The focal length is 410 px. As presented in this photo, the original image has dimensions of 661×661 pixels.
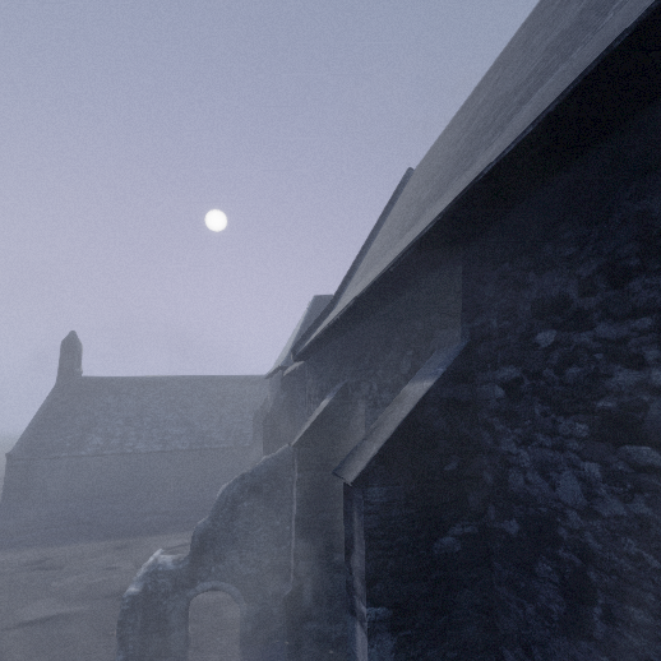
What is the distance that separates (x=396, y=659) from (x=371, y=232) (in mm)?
12125

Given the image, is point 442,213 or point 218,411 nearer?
point 442,213

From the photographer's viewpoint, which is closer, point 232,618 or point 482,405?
point 482,405

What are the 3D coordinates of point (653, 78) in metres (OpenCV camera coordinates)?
(1.55, -1.20, 1.89)

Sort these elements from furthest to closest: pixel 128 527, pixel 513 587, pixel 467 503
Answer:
pixel 128 527 > pixel 467 503 > pixel 513 587

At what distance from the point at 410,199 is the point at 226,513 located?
887 cm

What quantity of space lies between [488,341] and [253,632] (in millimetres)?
9937

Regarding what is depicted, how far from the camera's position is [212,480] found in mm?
31944

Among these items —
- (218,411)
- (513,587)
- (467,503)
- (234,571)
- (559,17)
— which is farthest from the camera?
(218,411)

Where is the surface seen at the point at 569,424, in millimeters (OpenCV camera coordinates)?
(1547, 606, 2557)

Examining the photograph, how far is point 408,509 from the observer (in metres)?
3.29

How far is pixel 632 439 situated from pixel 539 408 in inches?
27.8

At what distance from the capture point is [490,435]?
337 cm

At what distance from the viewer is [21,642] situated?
10373 millimetres

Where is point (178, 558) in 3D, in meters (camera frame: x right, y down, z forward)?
(-3.70, 5.57, 10.09)

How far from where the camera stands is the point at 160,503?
2630 cm

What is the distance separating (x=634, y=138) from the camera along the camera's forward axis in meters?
2.17

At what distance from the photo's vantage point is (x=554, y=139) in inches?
90.0

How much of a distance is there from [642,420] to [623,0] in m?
3.41

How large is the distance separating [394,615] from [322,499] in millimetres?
4320

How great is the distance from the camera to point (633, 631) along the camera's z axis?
210 cm

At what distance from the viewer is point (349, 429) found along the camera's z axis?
299 inches

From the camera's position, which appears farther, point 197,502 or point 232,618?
point 197,502
